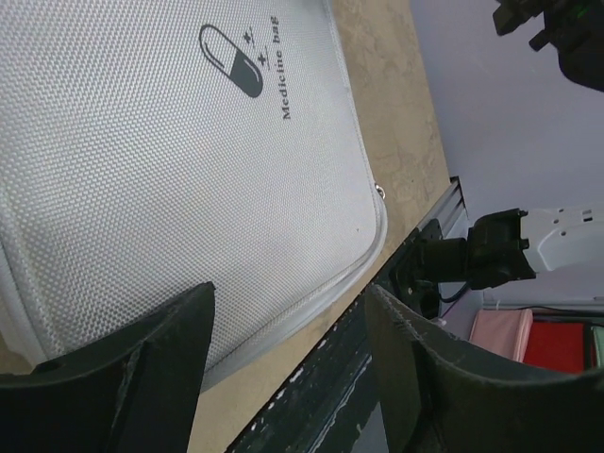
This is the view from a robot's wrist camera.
Q: whats closer to the camera the surface at (583, 42) or the kit near (188, 160)
A: It looks like the kit near (188, 160) is nearer.
Q: Which of the surface at (295, 327) and the surface at (331, 421) is the camera farther from?
A: Looks like the surface at (331, 421).
Q: Next, the distance between the surface at (295, 327) and the surface at (425, 411).
A: About 12 centimeters.
Q: whats closer to the camera the surface at (169, 245) or the surface at (18, 84)
A: The surface at (18, 84), I think.
